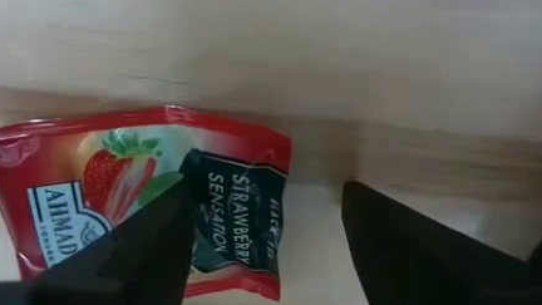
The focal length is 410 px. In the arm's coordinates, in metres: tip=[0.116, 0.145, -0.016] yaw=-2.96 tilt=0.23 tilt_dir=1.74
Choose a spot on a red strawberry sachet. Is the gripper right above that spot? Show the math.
Red strawberry sachet: at (75, 171)
Going straight down, the gripper lands at: (268, 194)
Gap right in the picture ~ -0.046 m
Gap up in the picture ~ 0.013 m
Picture right, in the arm's axes = (cos(yaw), sin(yaw)) = (cos(-2.96), sin(-2.96)) = (-0.984, -0.181)
Picture up, in the arm's axes = (-sin(yaw), cos(yaw)) = (0.181, -0.984)
Move = gap right * picture right + gap up * picture up = -0.046 * (-0.984, -0.181) + 0.013 * (0.181, -0.984) = (0.048, -0.004) m
Goal = tip + move = (0.116, 0.145) + (0.048, -0.004) = (0.164, 0.141) m
Length of the move = sqrt(0.048**2 + (-0.004)**2) = 0.048 m
Lined up (within 0.02 m)? 0.048 >= 0.02, so no
